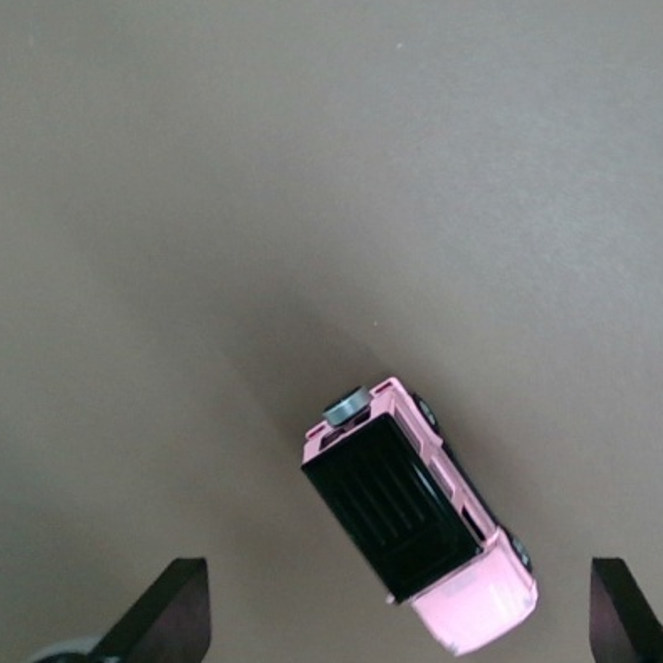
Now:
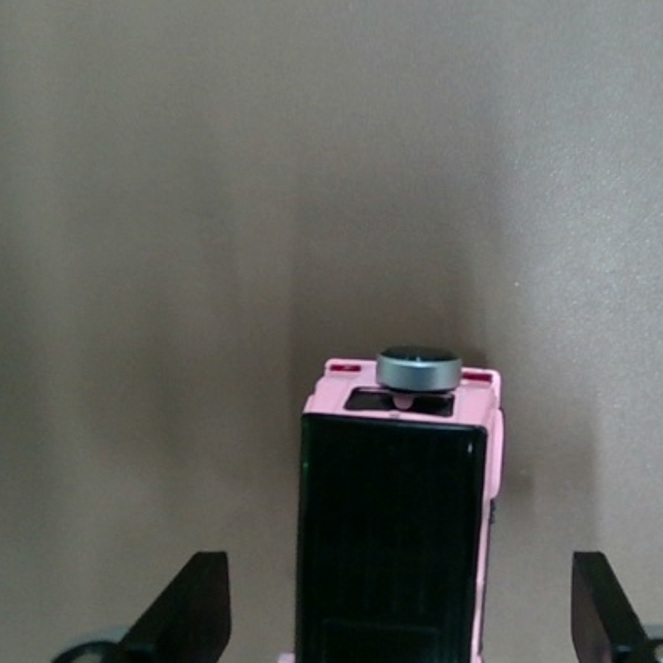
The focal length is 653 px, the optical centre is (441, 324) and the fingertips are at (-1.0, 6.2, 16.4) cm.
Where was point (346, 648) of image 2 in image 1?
[405, 564]
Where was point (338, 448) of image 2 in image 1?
[328, 470]
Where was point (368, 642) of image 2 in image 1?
[412, 552]
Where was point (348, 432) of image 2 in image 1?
[327, 459]
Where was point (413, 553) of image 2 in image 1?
[400, 493]
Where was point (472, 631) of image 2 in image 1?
[468, 510]
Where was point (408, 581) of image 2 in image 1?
[407, 509]
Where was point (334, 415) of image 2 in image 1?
[316, 456]
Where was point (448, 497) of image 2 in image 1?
[395, 455]
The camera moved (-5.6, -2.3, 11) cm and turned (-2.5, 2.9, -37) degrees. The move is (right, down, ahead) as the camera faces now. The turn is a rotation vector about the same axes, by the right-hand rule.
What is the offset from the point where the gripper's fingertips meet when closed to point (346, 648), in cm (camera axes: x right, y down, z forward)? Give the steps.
Same point in image 1: (405, 564)
Lens distortion: small
Corrected for the turn = (405, 564) rotated by (2.5, -2.9, 37) degrees = (247, 457)
Shift in y = 457 − 648 = -191 px
Pixels from centre = 457 − 324 = 133 px
Depth = (focal length × move down − pixels from centre × move ahead) / shift = (653 × (-2.3) − 133 × 11) / (-191) = (-1501.9 − 1463) / (-191) = -2964.9 / (-191) = 15.5 cm
Right of the camera = (x − centre x) × depth / focal length = (346 − 441) × 15.5 / 653 = -2.3 cm
Down from the camera = (y − centre y) × depth / focal length = (648 − 324) × 15.5 / 653 = 7.7 cm
Offset = (right, down, depth) − fingertips = (-2.3, 7.7, 15.5) − (-1.0, 6.2, 16.4) = (-1.3, 1.5, -0.9) cm
Would closing now pinch that exact spot? maybe
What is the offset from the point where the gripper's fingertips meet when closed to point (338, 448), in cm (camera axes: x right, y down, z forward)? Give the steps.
Same point in image 1: (328, 470)
Lens distortion: small
Corrected for the turn = (328, 470) rotated by (2.5, -2.9, 37) degrees = (240, 336)
Shift in y = 336 − 448 = -112 px
Pixels from centre = 336 − 324 = 12 px
Depth = (focal length × move down − pixels from centre × move ahead) / shift = (653 × (-2.3) − 12 × 11) / (-112) = (-1501.9 − 132) / (-112) = -1633.9 / (-112) = 14.6 cm
Right of the camera = (x − centre x) × depth / focal length = (338 − 441) × 14.6 / 653 = -2.3 cm
Down from the camera = (y − centre y) × depth / focal length = (448 − 324) × 14.6 / 653 = 2.8 cm
Offset = (right, down, depth) − fingertips = (-2.3, 2.8, 14.6) − (-1.0, 6.2, 16.4) = (-1.3, -3.4, -1.8) cm
Would closing now pinch that exact spot? no
